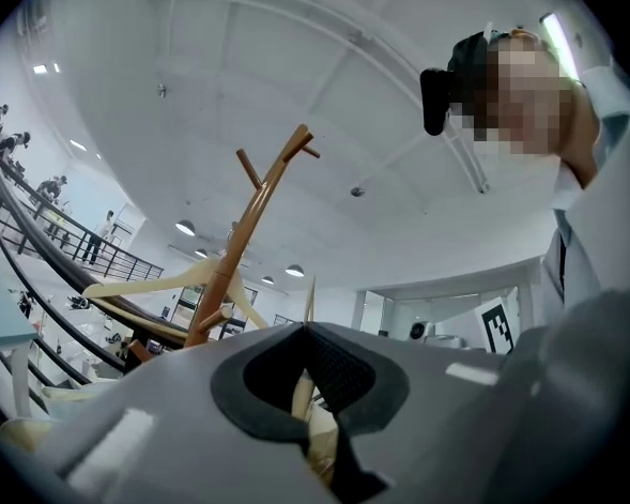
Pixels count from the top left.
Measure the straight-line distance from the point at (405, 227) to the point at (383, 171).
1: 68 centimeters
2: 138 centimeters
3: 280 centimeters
2
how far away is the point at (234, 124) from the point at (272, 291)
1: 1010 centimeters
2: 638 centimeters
2
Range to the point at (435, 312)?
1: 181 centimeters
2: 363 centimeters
2
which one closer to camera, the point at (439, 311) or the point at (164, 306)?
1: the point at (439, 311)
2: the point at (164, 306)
1
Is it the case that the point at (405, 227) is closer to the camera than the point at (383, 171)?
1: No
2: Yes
1
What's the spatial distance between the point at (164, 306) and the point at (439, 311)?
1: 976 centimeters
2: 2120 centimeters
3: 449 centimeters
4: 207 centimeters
1
